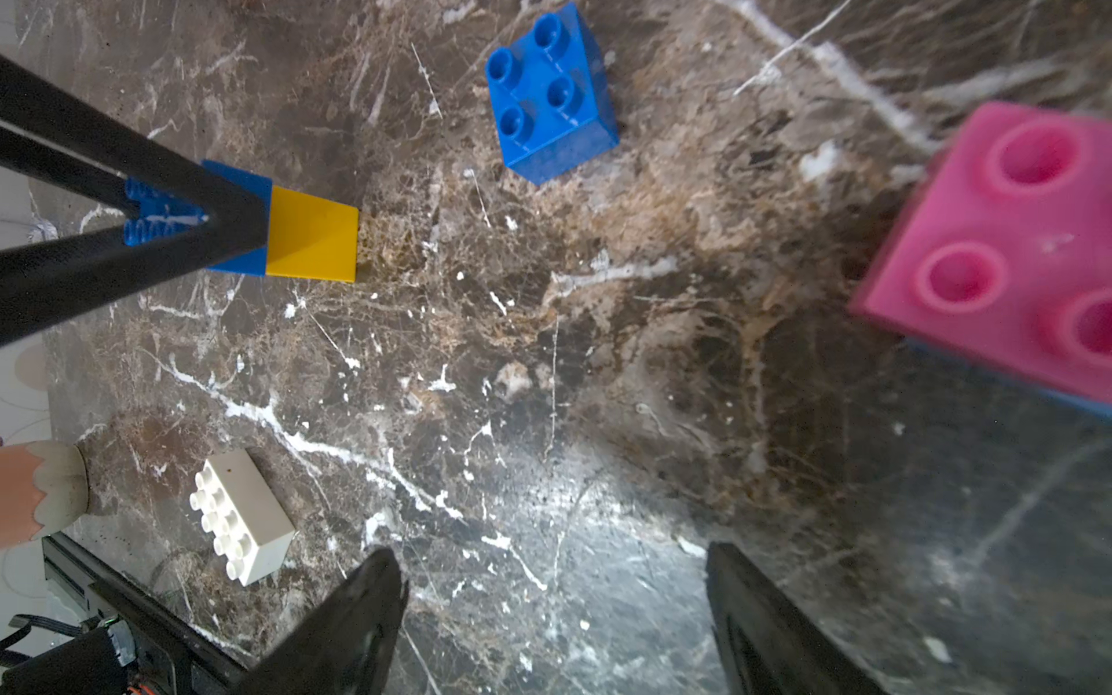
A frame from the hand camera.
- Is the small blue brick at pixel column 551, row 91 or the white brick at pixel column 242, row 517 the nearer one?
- The small blue brick, by the look of it.
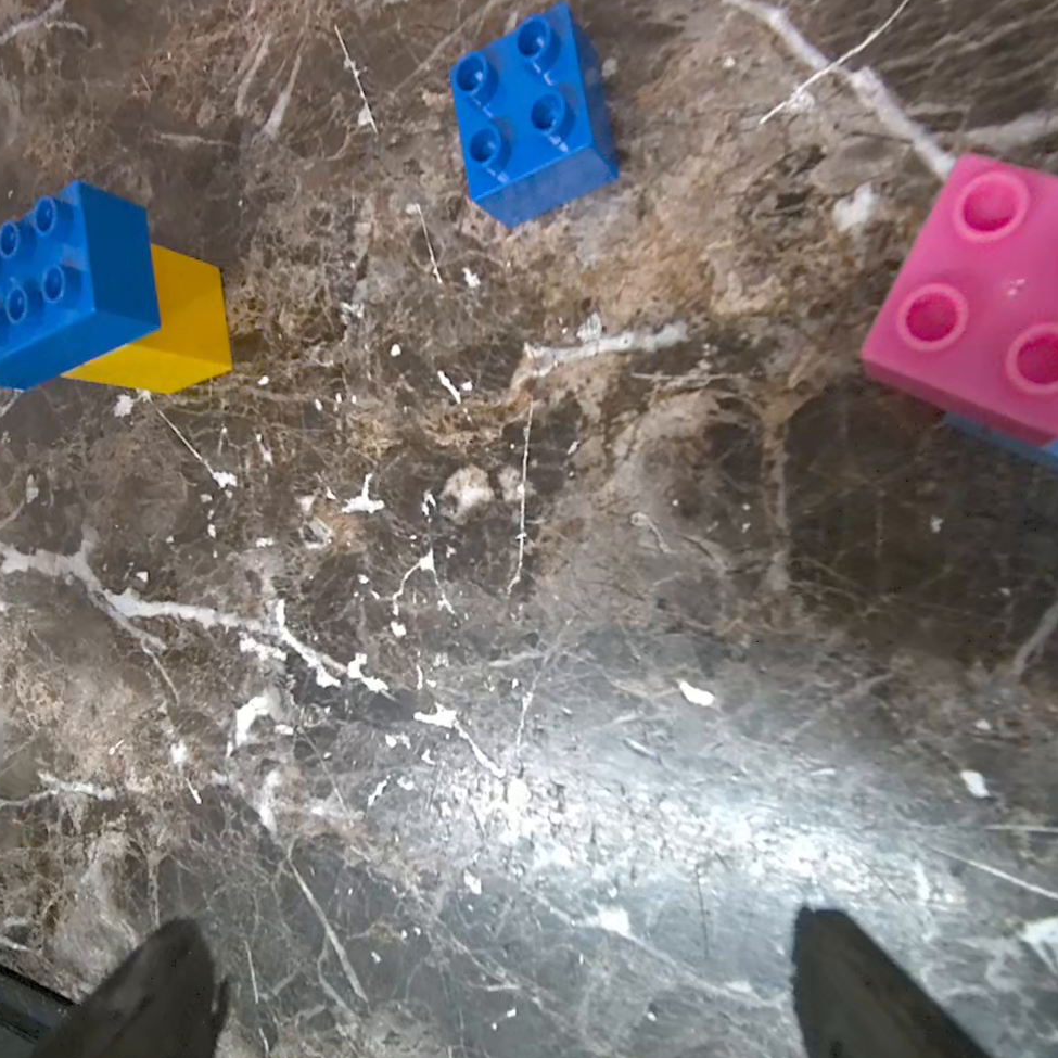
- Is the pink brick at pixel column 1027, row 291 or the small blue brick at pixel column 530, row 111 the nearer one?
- The pink brick, by the look of it.
